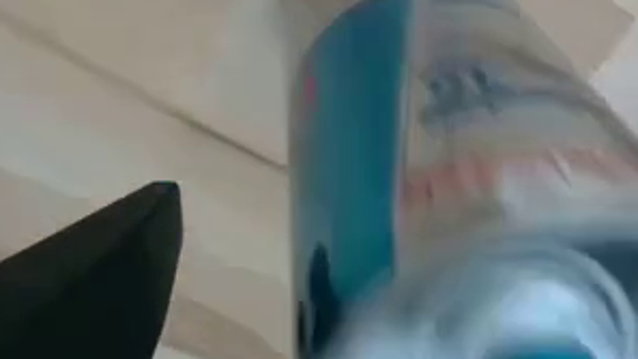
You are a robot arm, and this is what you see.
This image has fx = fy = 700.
Operator: Depth check: is the point at 136,134 in front of the point at 553,87 from the camera's point of view?
Robot: no
Operator: From the point at 553,87, how far is the point at 387,95 (cm)? Round it. Digits only.
Robot: 2
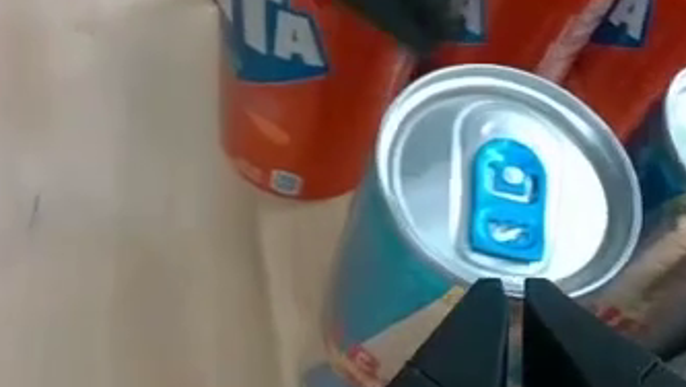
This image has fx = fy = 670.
Operator: Depth check: is the point at 487,147 in front of the point at 600,373 from the camera's point of view?
Robot: no
Operator: From the point at 3,143, how far is the point at 600,373 (cm)? Round it. Digits only.
Robot: 30
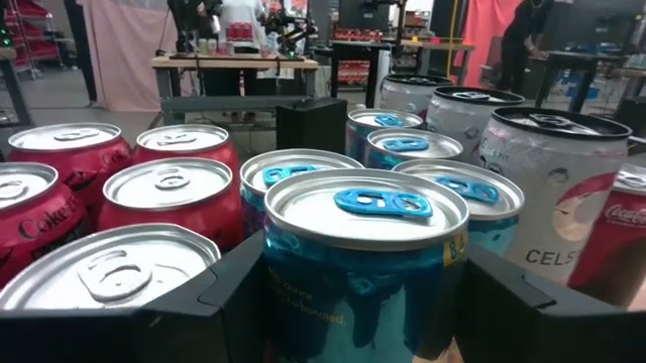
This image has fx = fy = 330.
Operator: Depth check: is the point at 461,27 in front of the point at 277,56 from the camera's point of view?
Robot: no
Operator: From the point at 277,56, how far is the point at 461,27 (cm)? Round it. Digits only.
Robot: 307
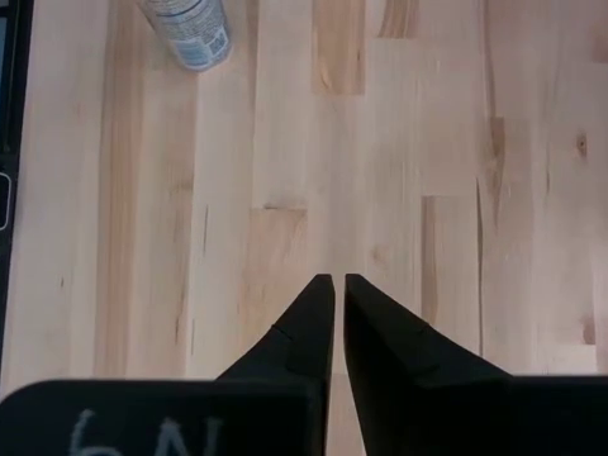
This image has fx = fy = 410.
Operator: Depth check: is the point at 598,407 in front of the point at 12,65 from the camera's point of view?
Robot: yes
Operator: From the point at 298,158, how far is the point at 69,199 (cm)? Round it. Digits only.
Robot: 18
